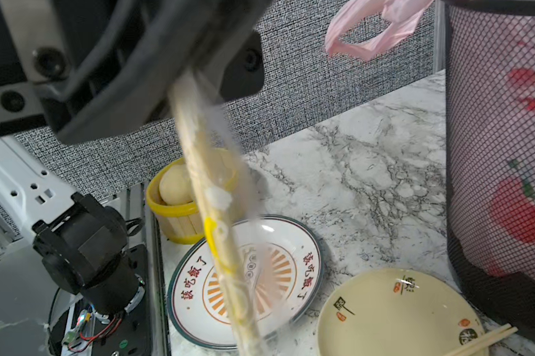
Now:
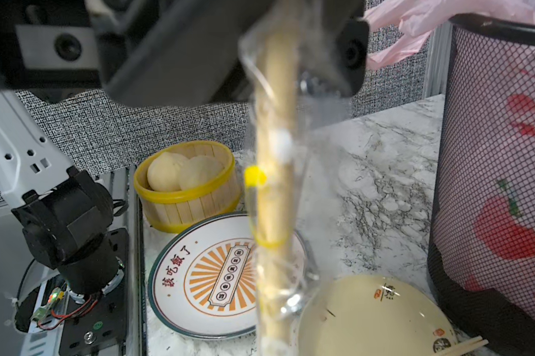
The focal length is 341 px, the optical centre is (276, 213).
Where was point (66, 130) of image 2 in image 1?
[79, 155]
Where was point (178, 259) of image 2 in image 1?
[195, 271]
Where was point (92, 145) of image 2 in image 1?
[105, 166]
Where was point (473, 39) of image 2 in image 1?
[464, 14]
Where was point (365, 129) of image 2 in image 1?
[374, 113]
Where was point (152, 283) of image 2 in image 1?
[171, 297]
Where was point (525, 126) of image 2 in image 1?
[530, 101]
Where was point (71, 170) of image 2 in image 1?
[75, 196]
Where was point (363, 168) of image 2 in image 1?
[374, 155]
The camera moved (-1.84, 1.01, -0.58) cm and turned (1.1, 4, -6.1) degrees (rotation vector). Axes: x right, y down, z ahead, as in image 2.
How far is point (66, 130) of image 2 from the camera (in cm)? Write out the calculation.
Match in image 1: (79, 155)
Lens distortion: small, but non-square pixels can throw off triangulation
Depth ≈ 65.9 cm
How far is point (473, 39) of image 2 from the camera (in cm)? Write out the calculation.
Match in image 1: (464, 14)
Lens distortion: small, but non-square pixels can throw off triangulation
Depth ≈ 23.0 cm
